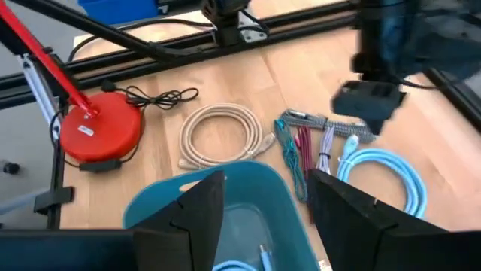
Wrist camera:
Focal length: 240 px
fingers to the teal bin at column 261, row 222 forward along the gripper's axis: 19.8 centimetres
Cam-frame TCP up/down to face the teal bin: Down
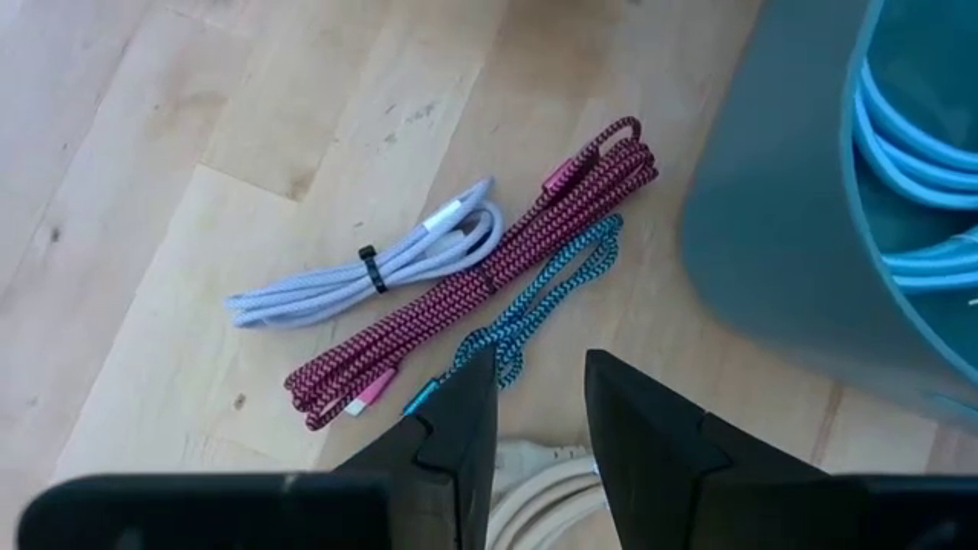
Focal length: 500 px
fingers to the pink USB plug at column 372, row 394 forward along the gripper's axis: 7.1 centimetres
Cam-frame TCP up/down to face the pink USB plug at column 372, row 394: Down
